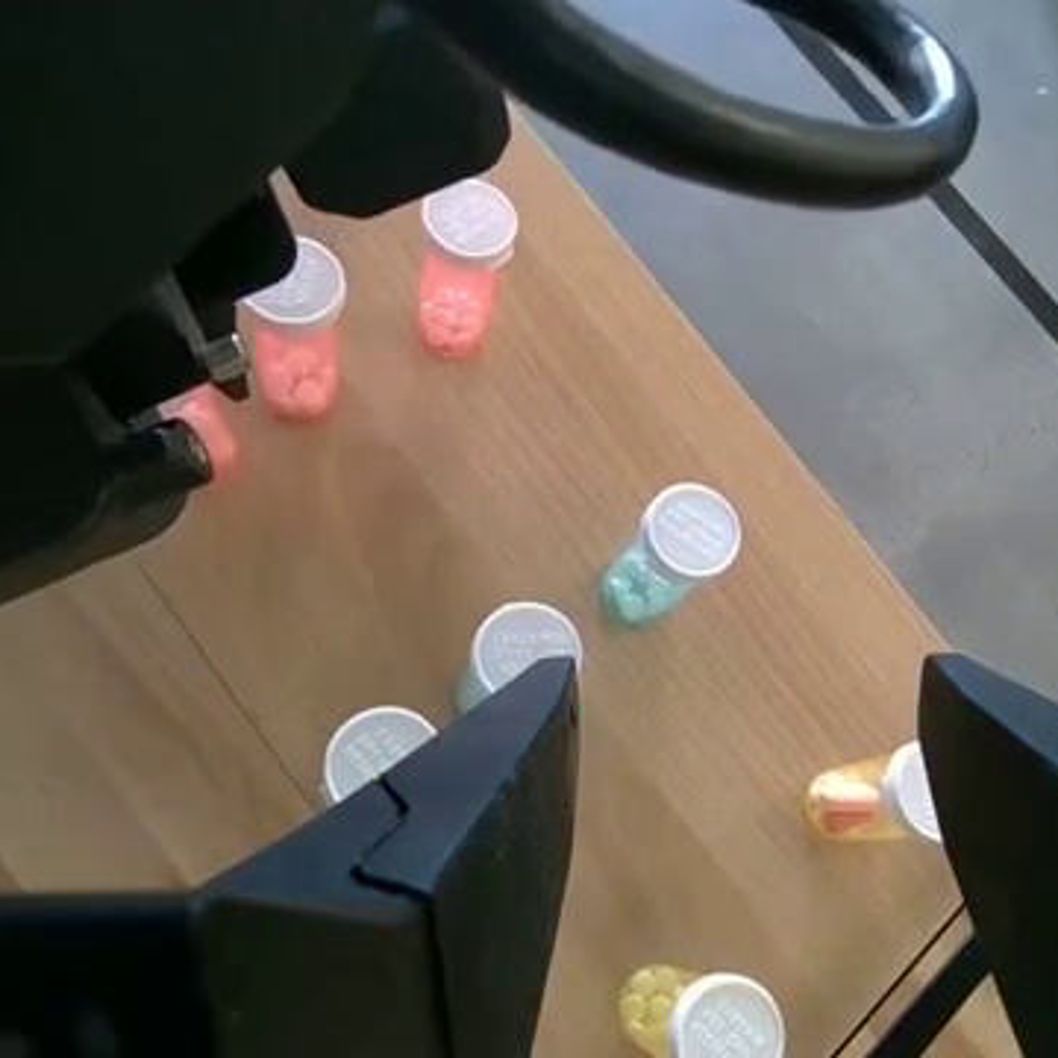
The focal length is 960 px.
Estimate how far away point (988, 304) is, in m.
1.767
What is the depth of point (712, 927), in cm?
28.2
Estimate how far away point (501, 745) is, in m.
0.080
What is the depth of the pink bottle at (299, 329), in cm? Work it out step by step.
Physical size ≈ 2.0 cm
Opposite edges: (257, 329), (336, 329)
Size in pixels = 336 − 257 = 79 px
Distance from the camera = focal length × physical size / size in pixels = 960 × 2.0 / 79 = 24.3 cm
